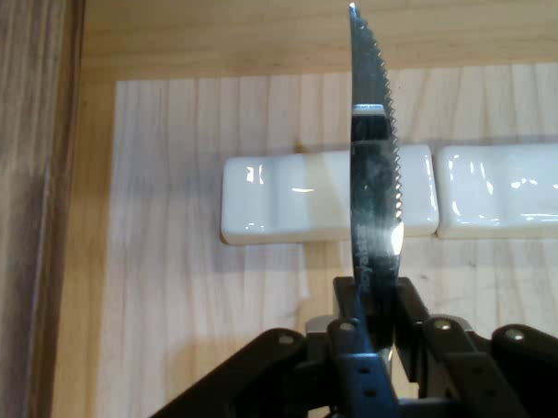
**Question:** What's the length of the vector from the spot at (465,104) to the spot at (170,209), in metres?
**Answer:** ~0.169 m

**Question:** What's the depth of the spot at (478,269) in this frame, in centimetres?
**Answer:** ~28.3 cm

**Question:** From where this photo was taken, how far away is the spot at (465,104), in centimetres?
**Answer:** ~30.1 cm

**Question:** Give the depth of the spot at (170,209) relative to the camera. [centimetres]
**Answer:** ~30.4 cm

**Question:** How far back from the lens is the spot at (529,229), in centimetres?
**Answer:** ~27.2 cm

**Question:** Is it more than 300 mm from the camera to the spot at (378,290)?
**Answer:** no

